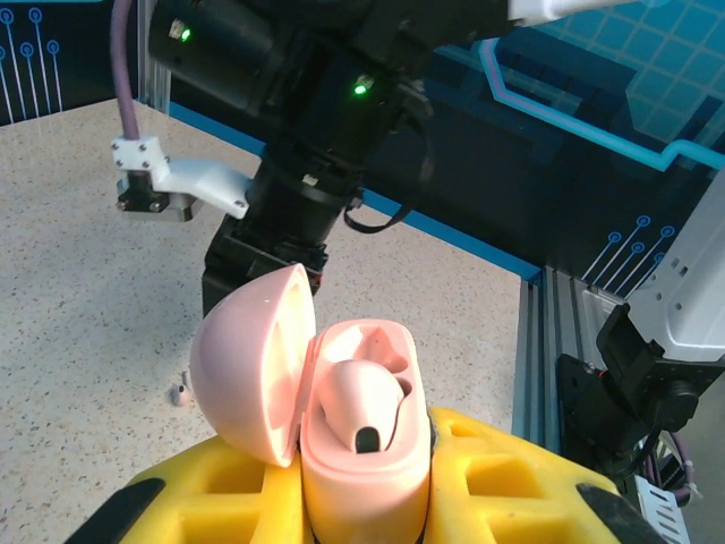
Quick one: depth of the pink charging case at (363,455) in cm?
Around 6.3 cm.
Are the camera and the metal post at (543,341) separated by more than 30 cm? Reply YES or NO.
YES
Is point (509,169) more in the foreground than point (436,444)? Reply YES or NO.
NO
Point (78,203) or point (296,447): which one is nearer the camera?
Going with point (296,447).
how far past point (317,409) is point (339,129), depth-wise
(in cm)
15.3 cm behind.
